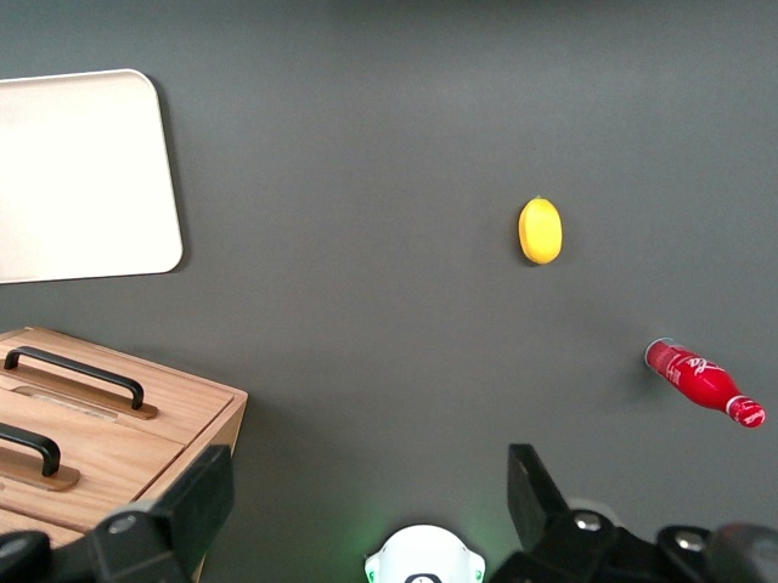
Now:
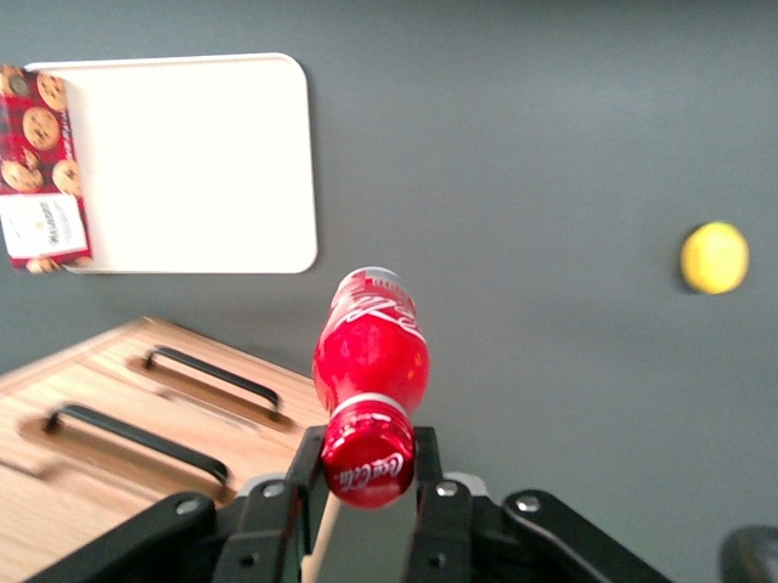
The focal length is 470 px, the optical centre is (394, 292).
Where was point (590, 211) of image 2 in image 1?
[429, 197]
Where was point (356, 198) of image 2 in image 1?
[215, 199]
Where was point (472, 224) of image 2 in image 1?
[324, 215]
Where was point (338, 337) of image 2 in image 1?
moved
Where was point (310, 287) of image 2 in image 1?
[182, 286]
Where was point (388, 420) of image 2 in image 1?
moved
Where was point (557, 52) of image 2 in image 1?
[381, 55]
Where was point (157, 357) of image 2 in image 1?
[20, 358]
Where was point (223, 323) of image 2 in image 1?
[103, 327]
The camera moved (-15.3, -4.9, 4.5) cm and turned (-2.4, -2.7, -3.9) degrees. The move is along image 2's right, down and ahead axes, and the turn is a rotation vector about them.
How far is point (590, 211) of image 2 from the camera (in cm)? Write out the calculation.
In image 1: (429, 197)
Lens distortion: small
Without the rotation = (429, 197) rotated by (2.4, 2.7, 3.9) degrees = (459, 179)
Shift in x = 459 − 590 = -131 px
Pixels from centre = 459 − 394 = 65 px
Depth = (focal length × move right − pixels from centre × move ahead) ÷ shift = (470 × (-15.3) − 65 × 4.5) ÷ (-131) = (-7191 − 292.5) ÷ (-131) = -7483.5 ÷ (-131) = 57.1 cm
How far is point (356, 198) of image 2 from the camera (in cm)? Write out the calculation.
In image 1: (215, 199)
Lens distortion: small
Without the rotation = (215, 199) rotated by (2.4, 2.7, 3.9) degrees = (246, 169)
Shift in x = 246 − 356 = -110 px
Pixels from centre = 246 − 394 = -148 px
Depth = (focal length × move right − pixels from centre × move ahead) ÷ shift = (470 × (-15.3) − (-148) × 4.5) ÷ (-110) = (-7191 − (-666)) ÷ (-110) = -6525 ÷ (-110) = 59.3 cm
